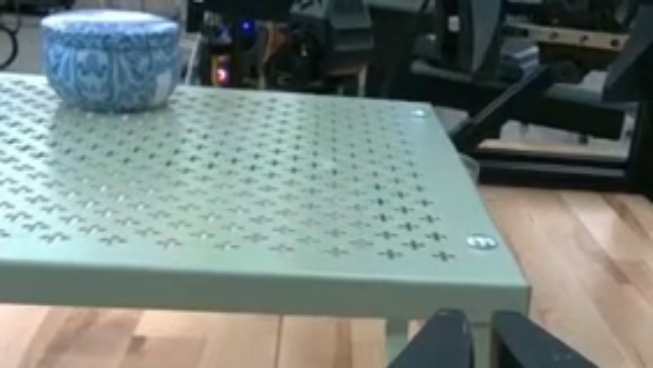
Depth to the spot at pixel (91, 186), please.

about 275mm

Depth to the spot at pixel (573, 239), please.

about 500mm

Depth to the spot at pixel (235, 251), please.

about 229mm

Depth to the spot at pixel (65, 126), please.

about 338mm

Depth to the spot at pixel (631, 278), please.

about 455mm

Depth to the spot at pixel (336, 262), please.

about 222mm

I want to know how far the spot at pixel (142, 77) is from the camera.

about 362mm

